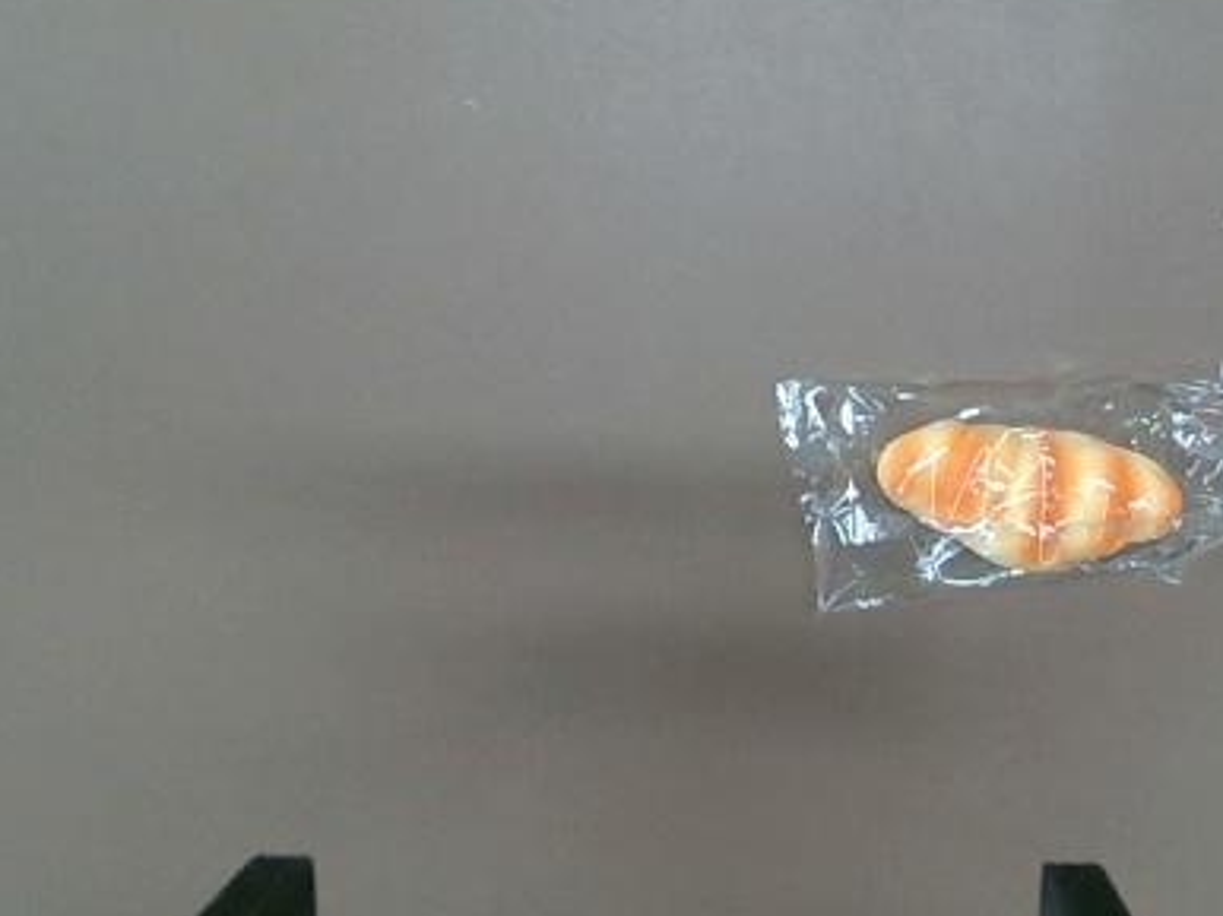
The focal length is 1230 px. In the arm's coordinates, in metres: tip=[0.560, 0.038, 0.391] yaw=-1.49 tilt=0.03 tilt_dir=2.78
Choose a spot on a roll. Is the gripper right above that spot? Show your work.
Roll: pixel (1021, 492)
Spot straight below the gripper: (737, 378)
Gap right in the image ≈ 0.120 m
Gap up in the image ≈ -0.045 m
Image right, in the arm's axes = (cos(yaw), sin(yaw)) = (cos(-1.49), sin(-1.49)) = (0.081, -0.997)
Image up, in the arm's axes = (-sin(yaw), cos(yaw)) = (0.997, 0.081)
Move = gap right × image right + gap up × image up = 0.120 × (0.081, -0.997) + (-0.045) × (0.997, 0.081) = (-0.035, -0.123) m
New position = tip + move = (0.560, 0.038) + (-0.035, -0.123) = (0.525, -0.085) m
Length of the move = √((-0.035)² + (-0.123)²) = 0.128 m
Lined up (within 0.02 m)? 0.128 ≥ 0.02, so no
